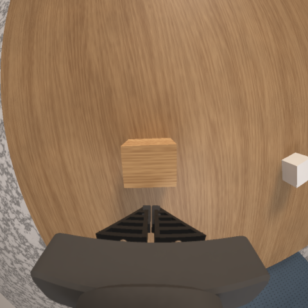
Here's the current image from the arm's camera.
[request] What forward advance puts the fingertips level with the block at pixel column 149, row 163?
[reply] 2.6 cm
[request] Check whether the end effector's approach axis comes within 2 cm of the block at pixel column 149, row 163. (yes/no)
[reply] no
